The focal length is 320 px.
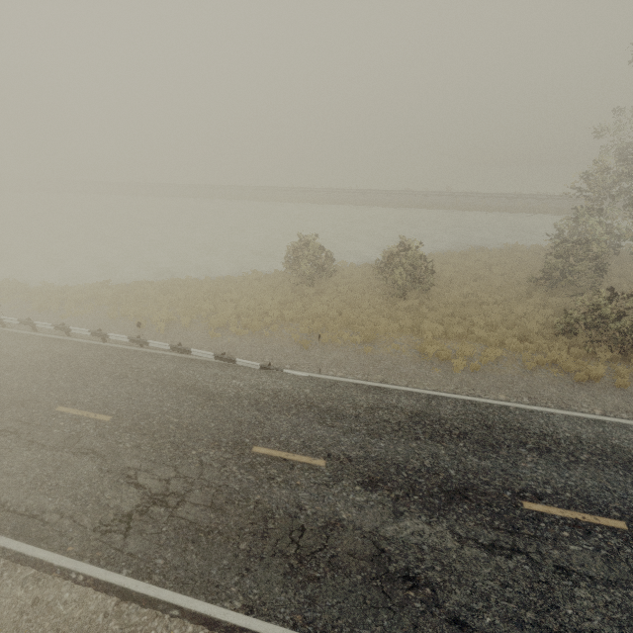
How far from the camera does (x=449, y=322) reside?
1511 cm

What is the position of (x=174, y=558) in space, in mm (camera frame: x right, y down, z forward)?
(-3295, 5614, 7348)

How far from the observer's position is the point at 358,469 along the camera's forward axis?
896 cm

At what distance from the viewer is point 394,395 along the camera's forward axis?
11406mm

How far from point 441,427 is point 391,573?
14.6 feet

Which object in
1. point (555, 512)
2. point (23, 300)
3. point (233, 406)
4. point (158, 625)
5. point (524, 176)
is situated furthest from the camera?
point (524, 176)

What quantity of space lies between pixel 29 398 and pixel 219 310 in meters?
8.19

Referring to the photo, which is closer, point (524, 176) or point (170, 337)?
point (170, 337)

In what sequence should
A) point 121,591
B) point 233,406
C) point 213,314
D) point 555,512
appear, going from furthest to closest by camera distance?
point 213,314, point 233,406, point 555,512, point 121,591

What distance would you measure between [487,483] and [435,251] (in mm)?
18559

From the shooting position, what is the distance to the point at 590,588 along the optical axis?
21.8 ft

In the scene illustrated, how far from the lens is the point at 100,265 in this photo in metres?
23.9

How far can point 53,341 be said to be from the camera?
1466 centimetres

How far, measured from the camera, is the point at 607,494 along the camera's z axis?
824 cm

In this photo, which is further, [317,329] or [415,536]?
[317,329]

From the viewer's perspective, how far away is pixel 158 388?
467 inches

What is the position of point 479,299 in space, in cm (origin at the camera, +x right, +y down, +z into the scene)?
(892, -95, 1736)

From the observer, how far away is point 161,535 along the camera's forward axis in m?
7.73

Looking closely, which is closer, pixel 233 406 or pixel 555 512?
pixel 555 512

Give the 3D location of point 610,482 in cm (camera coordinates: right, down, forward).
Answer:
(791, 445, 851)
